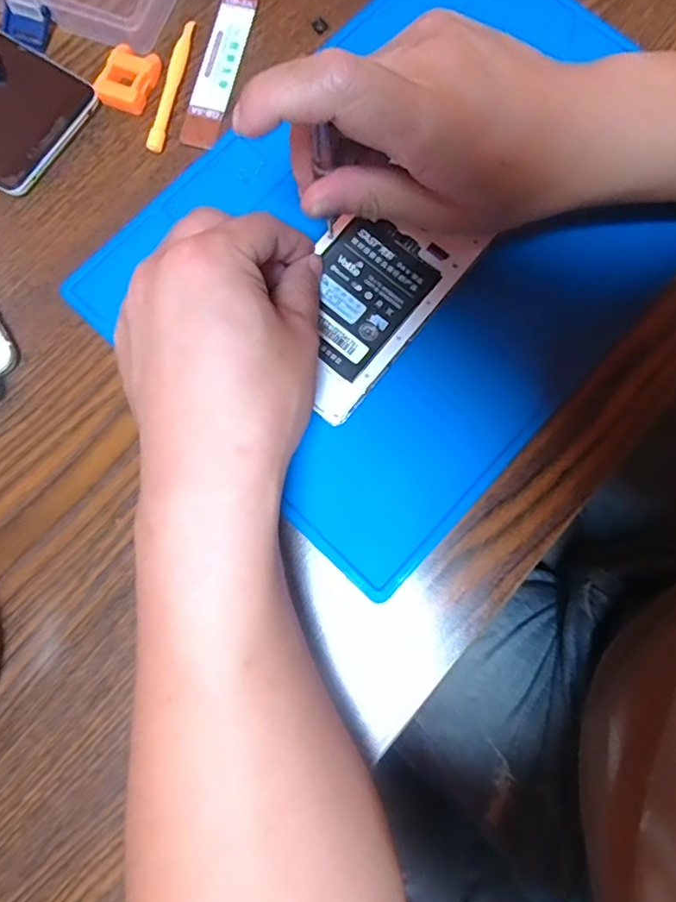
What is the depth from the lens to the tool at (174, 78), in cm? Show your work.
Edges: (190, 19), (153, 153)
Physical size across the view ~ 7.8 cm
Size in the image = sqrt((190 - 153)**2 + (153 - 19)**2) = 139 px
Focal length ~ 570 px
Distance = focal length * physical size / size in the image = 570 * 7.8 / 139 = 32.0 cm
